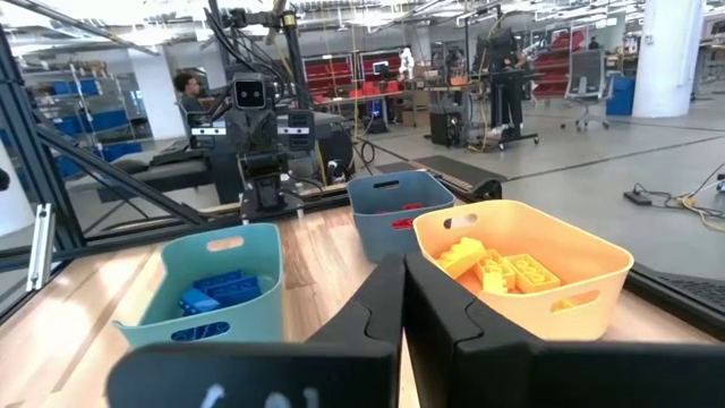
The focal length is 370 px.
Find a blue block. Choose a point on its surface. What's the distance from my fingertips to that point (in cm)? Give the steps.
Where the fingertips would meet: at (402, 268), depth ~ 10.9 cm
Blue block: at (238, 292), depth ~ 42.3 cm
Ahead = object depth - fingertip depth = 42.3 - 10.9 = 31.4 cm
Right of the fingertips ~ -15.8 cm
Down from the fingertips ~ 8.1 cm
Distance = sqrt(ahead**2 + right**2 + down**2) = sqrt(31.4**2 + (-15.8)**2 + 8.1**2) = 36.1 cm
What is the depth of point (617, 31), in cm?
489.8
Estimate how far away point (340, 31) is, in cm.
465.4
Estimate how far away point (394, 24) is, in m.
4.73
